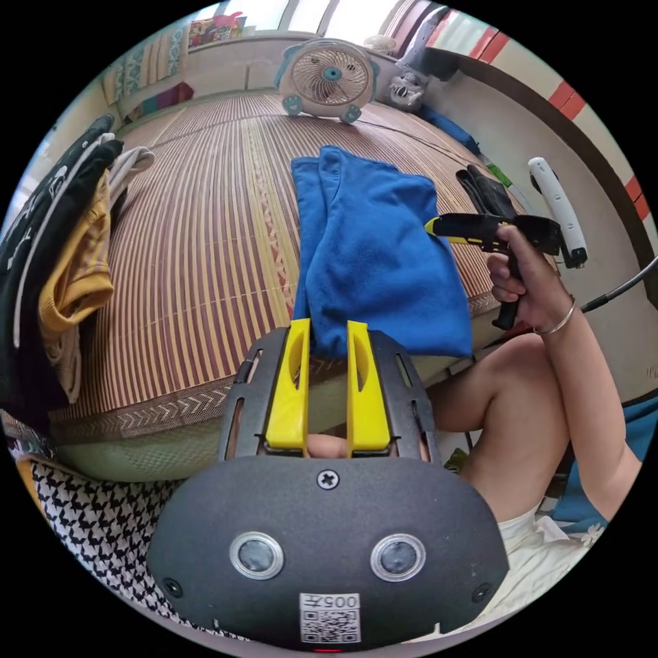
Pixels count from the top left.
[request] How far into the scene is the surface at column 397, row 192, counting from the camera? Give it in centimetres.
[reply] 26.2 centimeters
[request] which one closer to camera, the surface at column 318, row 166 or the surface at column 168, row 279?
[reply] the surface at column 168, row 279
[request] What distance separates the surface at column 272, row 437 from the camera? Give it in centimetres.
[reply] 6.3 centimeters
[request] whats closer to the camera the surface at column 160, row 301 or the surface at column 485, row 205
[reply] the surface at column 160, row 301
[request] In this picture, how far from the camera is the surface at column 469, row 188? Give it in centimetres.
[reply] 40.9 centimeters
